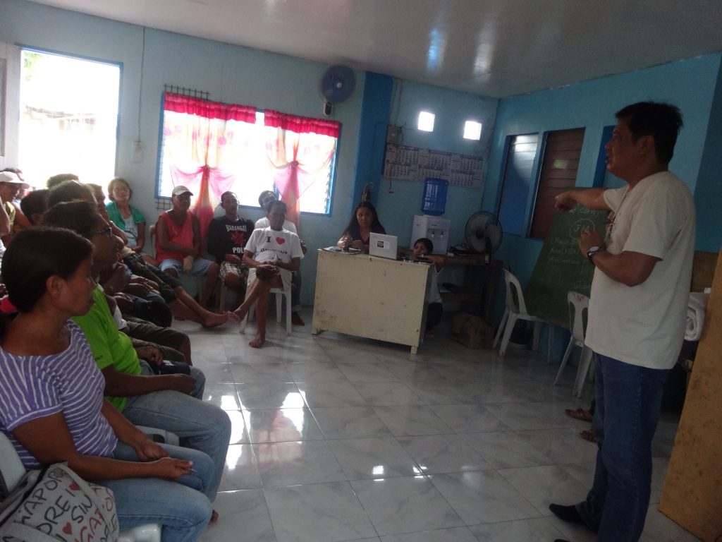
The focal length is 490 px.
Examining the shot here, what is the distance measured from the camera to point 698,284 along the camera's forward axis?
3.45 m

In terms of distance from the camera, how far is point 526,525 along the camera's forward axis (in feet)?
6.86

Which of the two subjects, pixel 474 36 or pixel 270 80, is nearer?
pixel 474 36

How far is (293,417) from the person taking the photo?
2809 millimetres

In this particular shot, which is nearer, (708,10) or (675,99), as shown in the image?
(708,10)

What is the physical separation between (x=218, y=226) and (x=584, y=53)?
3546 mm

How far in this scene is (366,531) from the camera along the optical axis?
193cm

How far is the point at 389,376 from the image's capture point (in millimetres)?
3650

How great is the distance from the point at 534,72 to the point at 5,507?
482cm

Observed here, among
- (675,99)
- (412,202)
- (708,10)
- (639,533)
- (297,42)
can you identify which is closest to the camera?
(639,533)

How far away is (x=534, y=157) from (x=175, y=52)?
3.77 metres

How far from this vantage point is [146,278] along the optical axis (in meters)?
3.24

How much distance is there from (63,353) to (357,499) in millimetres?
1413

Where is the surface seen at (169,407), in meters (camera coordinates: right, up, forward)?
(-0.65, -0.46, 1.66)

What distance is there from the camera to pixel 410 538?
1924 mm

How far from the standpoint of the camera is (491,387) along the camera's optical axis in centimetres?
369

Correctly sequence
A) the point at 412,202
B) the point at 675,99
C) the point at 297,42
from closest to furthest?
the point at 675,99, the point at 297,42, the point at 412,202

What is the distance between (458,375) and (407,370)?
1.32 feet

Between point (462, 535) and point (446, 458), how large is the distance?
0.59 m

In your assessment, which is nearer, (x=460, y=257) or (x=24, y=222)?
(x=24, y=222)

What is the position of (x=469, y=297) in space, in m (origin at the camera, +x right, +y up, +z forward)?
(1.18, -0.29, 5.34)

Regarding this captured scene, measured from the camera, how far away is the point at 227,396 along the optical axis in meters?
2.97

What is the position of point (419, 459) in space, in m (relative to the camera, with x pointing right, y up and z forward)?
(0.30, -0.97, 2.52)
